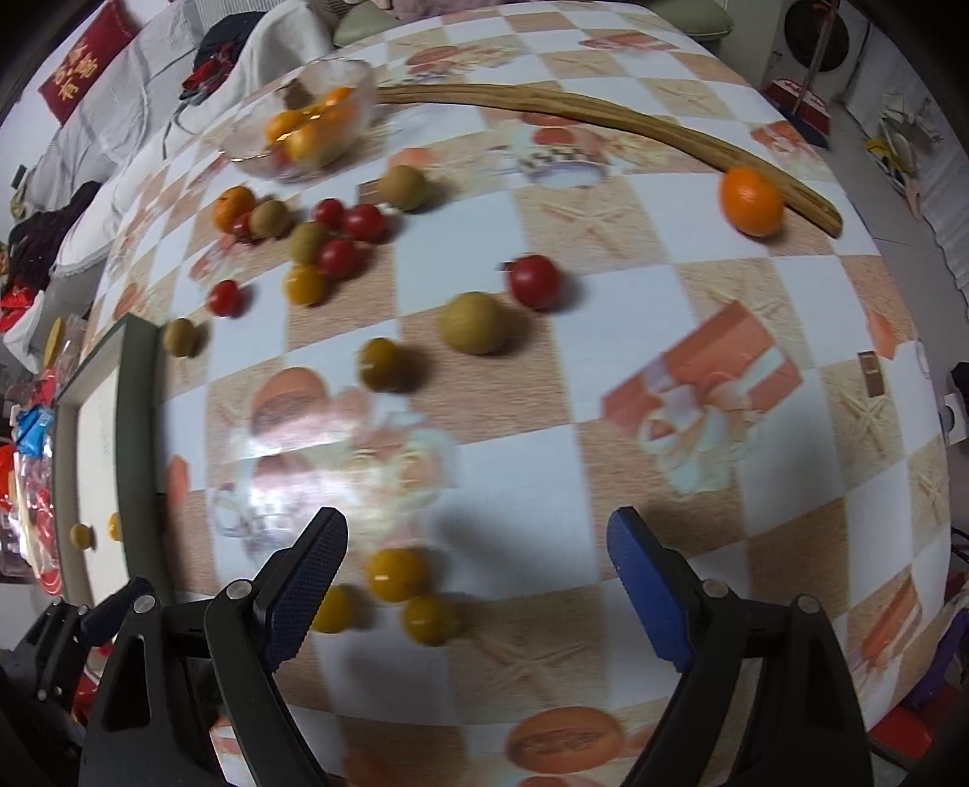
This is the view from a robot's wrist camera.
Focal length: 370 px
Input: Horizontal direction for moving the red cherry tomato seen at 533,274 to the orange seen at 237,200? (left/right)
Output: left
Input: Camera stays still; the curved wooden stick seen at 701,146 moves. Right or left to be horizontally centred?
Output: left
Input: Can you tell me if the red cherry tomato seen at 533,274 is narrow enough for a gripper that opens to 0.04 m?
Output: yes
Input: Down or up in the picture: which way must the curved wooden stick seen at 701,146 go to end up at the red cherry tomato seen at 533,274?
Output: down
